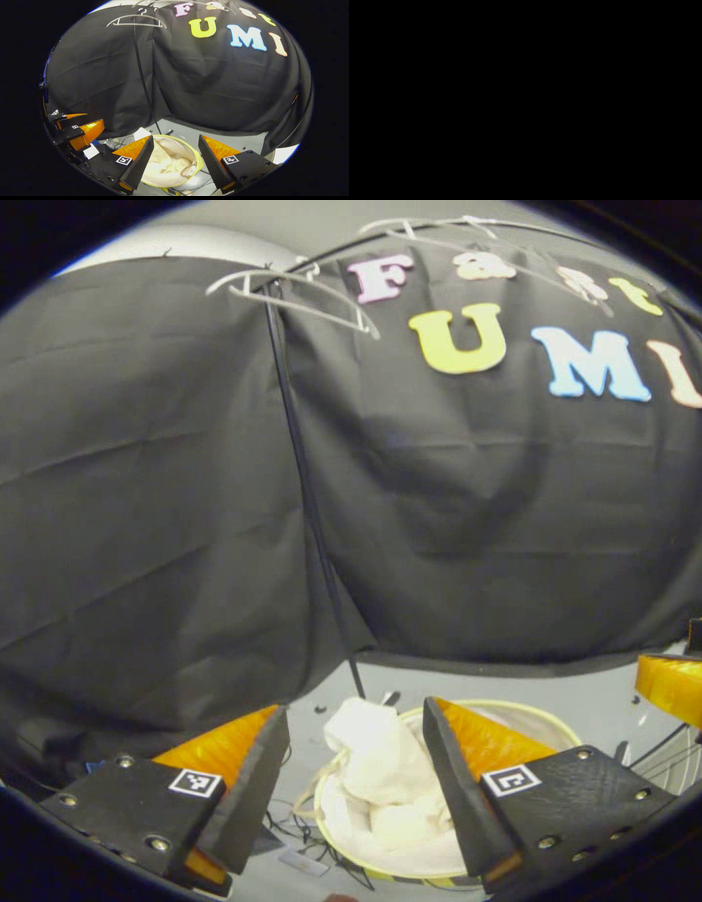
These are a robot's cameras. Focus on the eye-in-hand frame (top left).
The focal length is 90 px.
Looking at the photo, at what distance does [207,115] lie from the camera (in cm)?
92.5

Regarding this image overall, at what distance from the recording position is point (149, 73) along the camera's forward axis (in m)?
1.044

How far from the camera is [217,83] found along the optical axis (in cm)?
75.2

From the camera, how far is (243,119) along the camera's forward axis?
71.7cm

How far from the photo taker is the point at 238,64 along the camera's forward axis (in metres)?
0.580

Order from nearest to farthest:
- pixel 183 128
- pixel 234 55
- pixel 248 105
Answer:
pixel 234 55
pixel 248 105
pixel 183 128

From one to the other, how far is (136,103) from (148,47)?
0.775 metres

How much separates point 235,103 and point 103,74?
1.298m

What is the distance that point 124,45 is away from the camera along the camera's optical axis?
0.713m

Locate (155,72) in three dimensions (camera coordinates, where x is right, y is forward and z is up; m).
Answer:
(-0.232, 1.068, 0.346)

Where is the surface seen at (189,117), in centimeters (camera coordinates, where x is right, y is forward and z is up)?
(17.5, 106.3, -26.9)

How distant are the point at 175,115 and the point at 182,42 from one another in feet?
3.235

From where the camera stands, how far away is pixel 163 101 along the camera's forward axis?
120.4cm

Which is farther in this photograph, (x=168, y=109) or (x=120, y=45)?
(x=168, y=109)

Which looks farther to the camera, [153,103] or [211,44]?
[153,103]

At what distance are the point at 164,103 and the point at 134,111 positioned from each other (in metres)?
0.410

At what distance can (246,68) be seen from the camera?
1.814ft

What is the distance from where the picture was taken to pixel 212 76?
75.0cm

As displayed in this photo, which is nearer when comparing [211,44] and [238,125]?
[211,44]

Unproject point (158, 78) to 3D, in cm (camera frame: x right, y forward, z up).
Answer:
(-19.2, 107.7, 26.8)

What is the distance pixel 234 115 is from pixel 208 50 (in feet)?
2.441

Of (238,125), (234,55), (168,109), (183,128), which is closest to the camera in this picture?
(234,55)

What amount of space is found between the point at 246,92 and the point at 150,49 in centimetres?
114.6
